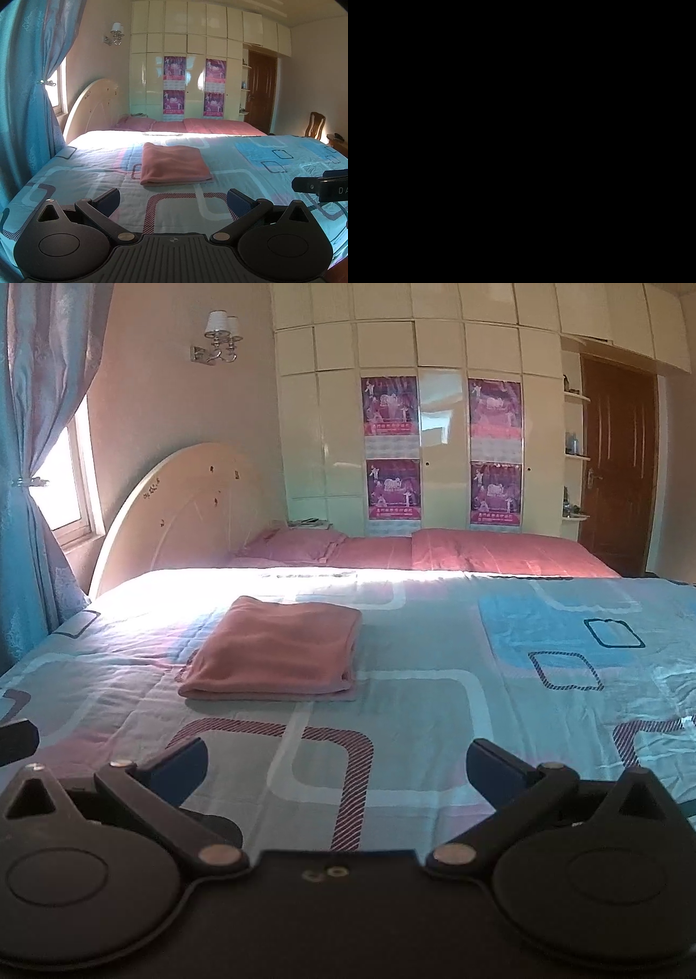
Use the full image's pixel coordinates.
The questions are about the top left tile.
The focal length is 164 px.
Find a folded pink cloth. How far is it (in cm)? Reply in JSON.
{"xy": [172, 165], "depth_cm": 57.9}
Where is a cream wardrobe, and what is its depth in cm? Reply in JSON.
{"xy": [195, 71], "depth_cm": 257.1}
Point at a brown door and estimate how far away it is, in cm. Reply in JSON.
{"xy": [262, 93], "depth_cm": 320.1}
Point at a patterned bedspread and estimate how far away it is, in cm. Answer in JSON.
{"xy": [250, 165], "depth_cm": 66.3}
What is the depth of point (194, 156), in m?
0.682
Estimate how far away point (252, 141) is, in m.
0.924
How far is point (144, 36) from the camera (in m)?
2.220
